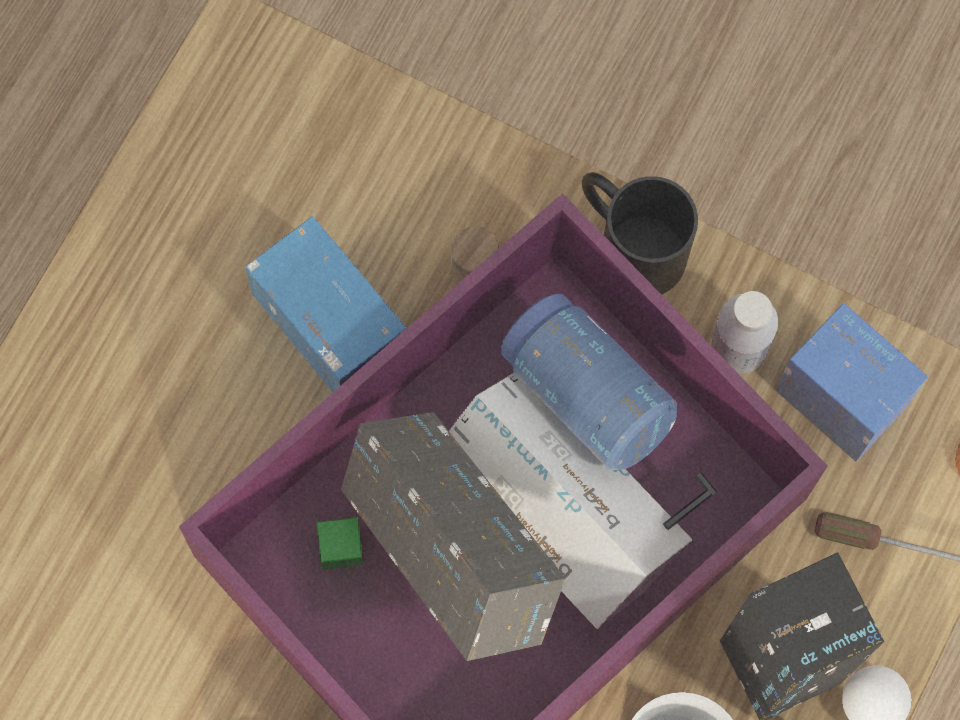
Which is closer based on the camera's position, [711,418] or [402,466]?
[402,466]

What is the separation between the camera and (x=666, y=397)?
6.389 feet

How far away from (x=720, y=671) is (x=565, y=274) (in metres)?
0.35

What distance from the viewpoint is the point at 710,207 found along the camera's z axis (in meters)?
2.92

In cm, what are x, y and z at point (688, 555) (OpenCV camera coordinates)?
(16.9, 15.8, 204.5)

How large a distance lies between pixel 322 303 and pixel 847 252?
41.04 inches

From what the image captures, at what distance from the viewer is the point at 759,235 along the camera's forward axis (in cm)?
290.7

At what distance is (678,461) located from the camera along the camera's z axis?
2.07 meters

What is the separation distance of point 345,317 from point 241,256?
0.14 metres

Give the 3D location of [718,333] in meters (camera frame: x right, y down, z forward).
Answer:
(0.192, -0.021, 2.034)

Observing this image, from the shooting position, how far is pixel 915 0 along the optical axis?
298.8 centimetres

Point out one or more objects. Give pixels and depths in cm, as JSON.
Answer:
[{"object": "box", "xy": [569, 499], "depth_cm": 195.4}, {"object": "jar", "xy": [589, 382], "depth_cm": 194.4}]

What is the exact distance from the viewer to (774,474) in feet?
6.72

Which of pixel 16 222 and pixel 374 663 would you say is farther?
pixel 16 222

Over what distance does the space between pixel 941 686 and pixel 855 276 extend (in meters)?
0.48

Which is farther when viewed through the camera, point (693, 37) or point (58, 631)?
point (693, 37)

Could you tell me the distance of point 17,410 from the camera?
207.4 centimetres

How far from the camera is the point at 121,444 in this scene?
6.784 ft
